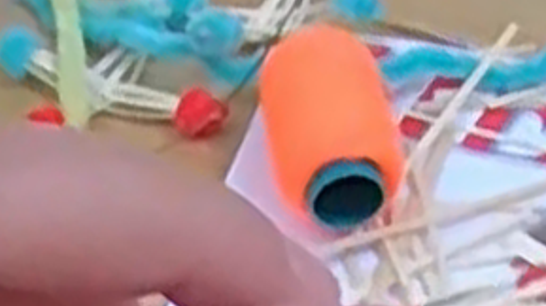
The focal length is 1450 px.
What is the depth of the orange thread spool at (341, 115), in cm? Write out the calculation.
Endpoints: (300, 26), (361, 227)
Real size ≈ 5.2 cm
Apparent size = √((361 − 300)² + (227 − 26)²) = 210 px
Depth = focal length × real size / apparent size = 1450 × 5.2 / 210 = 35.9 cm
